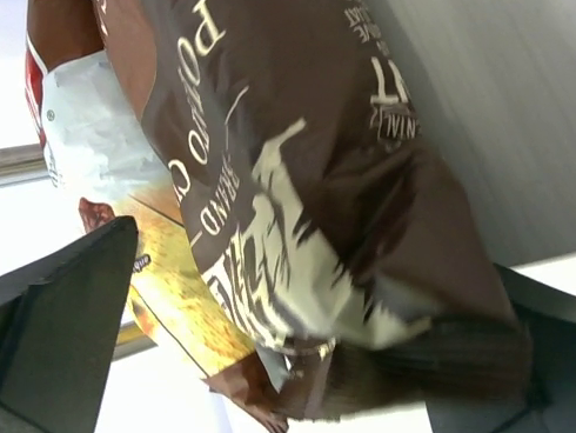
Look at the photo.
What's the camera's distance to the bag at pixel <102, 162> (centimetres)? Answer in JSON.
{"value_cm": 23.4}
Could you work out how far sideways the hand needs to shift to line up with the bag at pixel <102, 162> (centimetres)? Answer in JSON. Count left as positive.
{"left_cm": 8.1}
